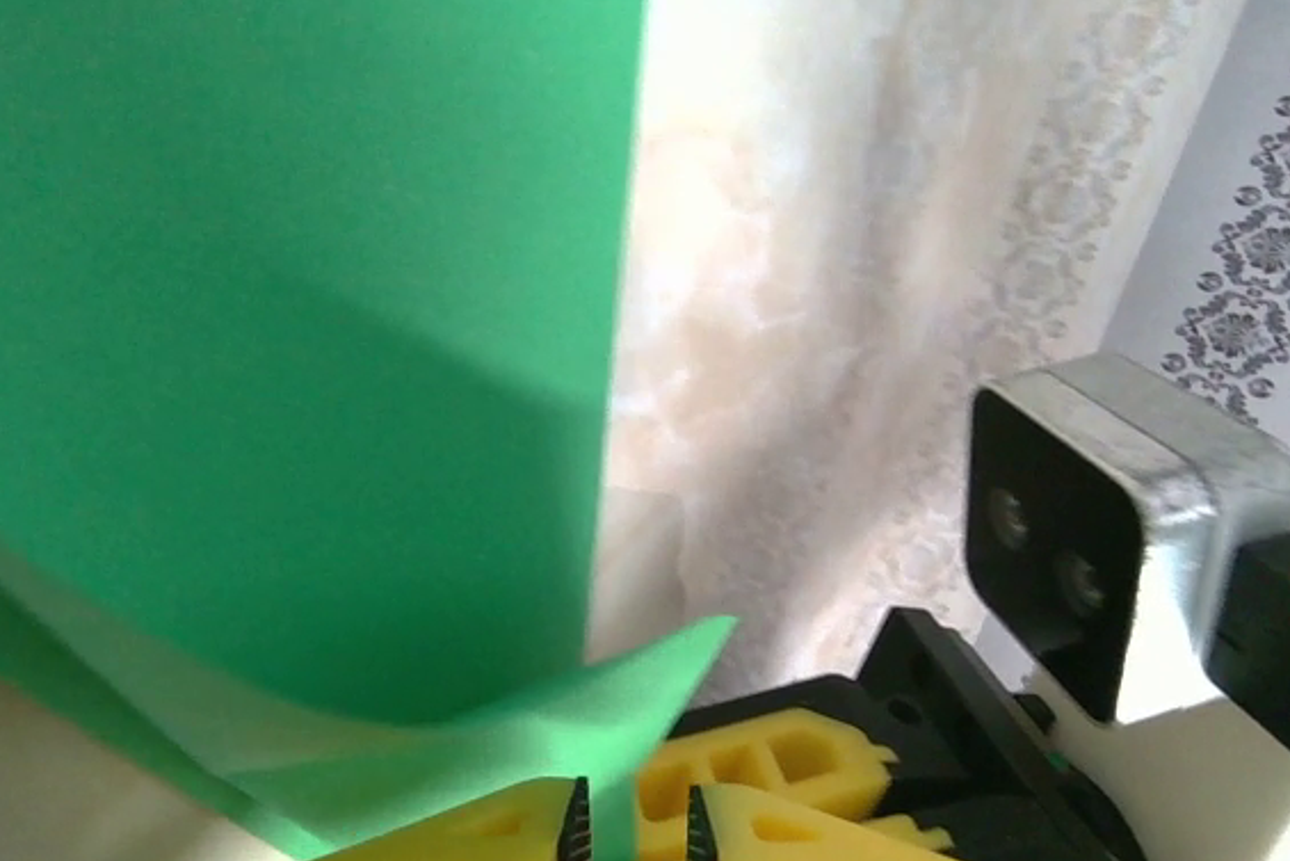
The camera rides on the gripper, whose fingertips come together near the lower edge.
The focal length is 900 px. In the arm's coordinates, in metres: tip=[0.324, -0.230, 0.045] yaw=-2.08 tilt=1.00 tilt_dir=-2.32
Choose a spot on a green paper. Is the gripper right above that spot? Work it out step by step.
Green paper: at (286, 284)
Going straight down, the gripper lands at: (478, 726)
Error right in the picture ≈ -0.008 m
Error up in the picture ≈ 0.057 m
Picture right, in the arm's axes = (cos(yaw), sin(yaw)) = (cos(-2.08), sin(-2.08)) = (-0.487, -0.873)
Picture up, in the arm's axes = (-sin(yaw), cos(yaw)) = (0.873, -0.487)
Move = error right × picture right + error up × picture up = -0.008 × (-0.487, -0.873) + 0.057 × (0.873, -0.487) = (0.054, -0.021) m
Target = tip + move = (0.324, -0.230) + (0.054, -0.021) = (0.378, -0.251) m
Length of the move = √(0.054² + (-0.021)²) = 0.058 m
Lined up (within 0.02 m)? 0.058 ≥ 0.02, so no
